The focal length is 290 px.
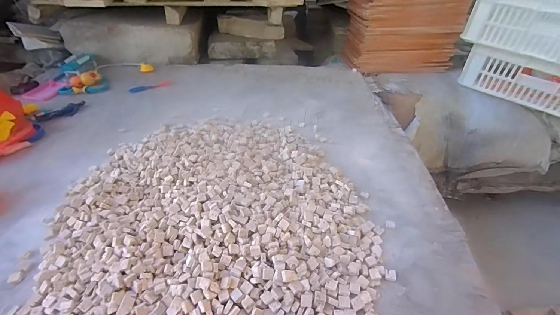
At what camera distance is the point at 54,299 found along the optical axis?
43.2 centimetres

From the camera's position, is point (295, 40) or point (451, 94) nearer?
point (451, 94)

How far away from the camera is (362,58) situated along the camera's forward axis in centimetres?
106.6

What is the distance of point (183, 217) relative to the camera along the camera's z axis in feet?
1.686

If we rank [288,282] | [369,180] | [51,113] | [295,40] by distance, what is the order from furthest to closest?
1. [295,40]
2. [51,113]
3. [369,180]
4. [288,282]

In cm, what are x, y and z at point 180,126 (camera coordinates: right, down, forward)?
(-26.6, -8.4, 78.2)

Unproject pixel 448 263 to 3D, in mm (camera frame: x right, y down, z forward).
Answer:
(262, 166, 454)

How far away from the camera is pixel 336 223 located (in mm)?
498

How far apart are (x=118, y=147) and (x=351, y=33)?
0.962m

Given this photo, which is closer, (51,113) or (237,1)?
(51,113)

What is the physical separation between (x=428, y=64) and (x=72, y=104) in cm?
118.5

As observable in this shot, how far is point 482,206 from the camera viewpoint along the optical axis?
119.6 centimetres

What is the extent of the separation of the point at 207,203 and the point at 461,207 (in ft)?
3.611

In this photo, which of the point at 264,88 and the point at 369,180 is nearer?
the point at 369,180

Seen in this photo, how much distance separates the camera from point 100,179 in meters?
0.619

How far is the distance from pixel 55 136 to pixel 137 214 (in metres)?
0.409

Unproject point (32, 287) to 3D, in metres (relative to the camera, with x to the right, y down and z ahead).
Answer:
(-0.381, 0.200, 0.449)

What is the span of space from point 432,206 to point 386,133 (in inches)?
10.07

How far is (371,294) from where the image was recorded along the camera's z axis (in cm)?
42.3

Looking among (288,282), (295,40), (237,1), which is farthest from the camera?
(295,40)

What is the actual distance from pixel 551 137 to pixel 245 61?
3.791 feet

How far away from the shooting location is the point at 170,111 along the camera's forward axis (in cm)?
84.2

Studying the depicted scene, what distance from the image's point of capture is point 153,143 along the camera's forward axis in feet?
2.273
